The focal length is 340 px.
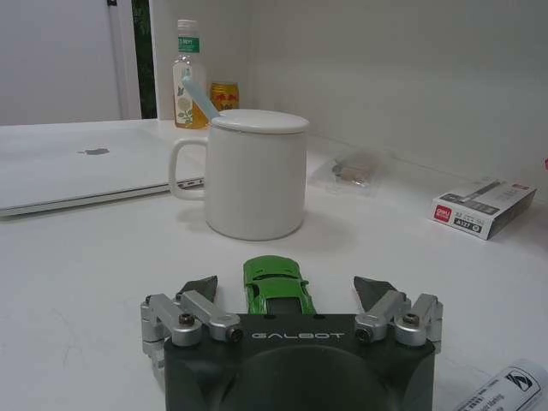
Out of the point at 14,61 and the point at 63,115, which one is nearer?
the point at 14,61

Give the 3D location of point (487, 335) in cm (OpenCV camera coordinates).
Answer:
(12.9, 7.5, 19.6)

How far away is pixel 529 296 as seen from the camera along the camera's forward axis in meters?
0.232

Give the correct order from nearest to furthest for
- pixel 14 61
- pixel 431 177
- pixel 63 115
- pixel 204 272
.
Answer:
pixel 204 272, pixel 431 177, pixel 14 61, pixel 63 115

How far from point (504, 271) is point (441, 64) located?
0.343 m

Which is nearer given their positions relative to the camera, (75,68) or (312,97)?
(312,97)

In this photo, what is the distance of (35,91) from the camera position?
1.904 meters

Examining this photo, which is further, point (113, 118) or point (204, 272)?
point (113, 118)

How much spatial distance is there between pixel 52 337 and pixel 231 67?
0.780 m

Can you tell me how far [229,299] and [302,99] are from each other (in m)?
0.596

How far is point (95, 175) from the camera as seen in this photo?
371mm

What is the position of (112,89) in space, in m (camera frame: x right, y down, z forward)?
(-1.005, -0.763, 2.127)

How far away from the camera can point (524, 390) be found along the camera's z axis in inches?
6.44

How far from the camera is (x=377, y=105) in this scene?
580 millimetres

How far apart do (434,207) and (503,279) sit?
104mm

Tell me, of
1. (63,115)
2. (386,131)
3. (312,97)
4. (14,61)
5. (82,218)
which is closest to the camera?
(82,218)

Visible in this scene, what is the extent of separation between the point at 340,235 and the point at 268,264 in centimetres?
10.3

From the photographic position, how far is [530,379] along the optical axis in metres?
0.169

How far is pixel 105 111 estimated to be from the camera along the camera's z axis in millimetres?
2156

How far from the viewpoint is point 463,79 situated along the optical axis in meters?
0.459

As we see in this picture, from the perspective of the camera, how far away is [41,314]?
190 millimetres

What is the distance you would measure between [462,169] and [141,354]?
0.486m

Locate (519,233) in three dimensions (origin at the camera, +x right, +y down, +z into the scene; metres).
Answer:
(0.245, 0.024, 0.326)
